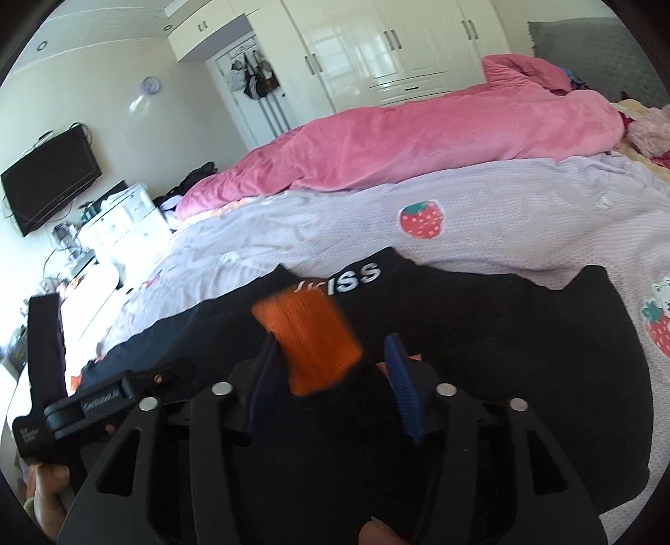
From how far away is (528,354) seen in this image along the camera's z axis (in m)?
0.126

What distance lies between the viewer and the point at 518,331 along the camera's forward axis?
0.469ft

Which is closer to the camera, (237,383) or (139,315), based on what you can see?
(237,383)

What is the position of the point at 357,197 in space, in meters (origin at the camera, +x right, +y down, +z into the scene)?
(0.041, -0.127, 0.406)

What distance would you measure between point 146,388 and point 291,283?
0.646 ft

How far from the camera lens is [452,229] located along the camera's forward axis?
0.874 ft

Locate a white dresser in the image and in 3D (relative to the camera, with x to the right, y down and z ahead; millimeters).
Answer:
(122,218), at (-1335, -360, 1190)

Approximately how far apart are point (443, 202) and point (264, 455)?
0.334m

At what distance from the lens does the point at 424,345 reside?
171mm

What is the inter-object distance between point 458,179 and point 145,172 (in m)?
2.345

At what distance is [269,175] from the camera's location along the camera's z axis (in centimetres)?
63.1

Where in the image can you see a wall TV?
(50, 180)

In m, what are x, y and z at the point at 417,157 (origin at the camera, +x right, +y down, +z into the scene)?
(0.133, -0.187, 0.359)

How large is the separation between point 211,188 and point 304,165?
48.8 cm

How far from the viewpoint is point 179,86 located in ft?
6.222

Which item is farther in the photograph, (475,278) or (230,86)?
(230,86)

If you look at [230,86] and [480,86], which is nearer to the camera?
[480,86]

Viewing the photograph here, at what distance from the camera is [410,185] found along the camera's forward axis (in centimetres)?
36.8

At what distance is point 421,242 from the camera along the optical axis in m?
0.274
